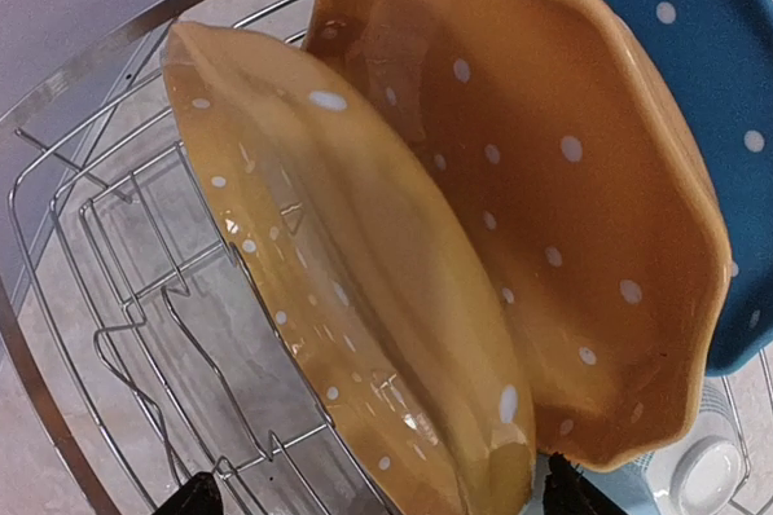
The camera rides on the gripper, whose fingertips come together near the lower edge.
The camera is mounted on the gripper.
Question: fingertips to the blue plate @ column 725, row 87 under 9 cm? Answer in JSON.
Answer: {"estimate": false}

